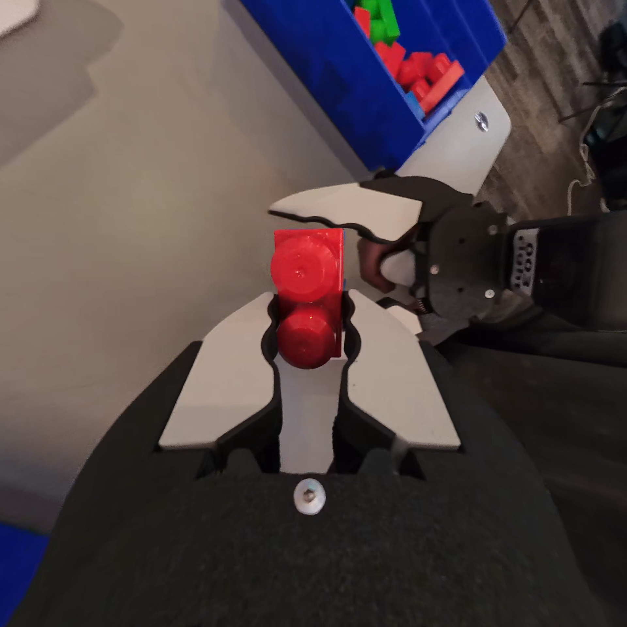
depth of the blue bin at (356, 95) (inches) ... 11.4
distance from camera to the red block at (305, 264) (inches) ... 4.0
distance camera to point (553, 353) (inches) ... 13.2
point (187, 110) z distance from camera (inches) ... 10.7
point (72, 333) z distance from camera (inches) ... 8.9
which farther point (587, 243) or point (247, 87) ... point (247, 87)
spatial distance the red block at (305, 264) to the blue bin at (356, 95) (inches) ... 11.6
distance between point (247, 87) and point (72, 333) (inches) ... 12.3
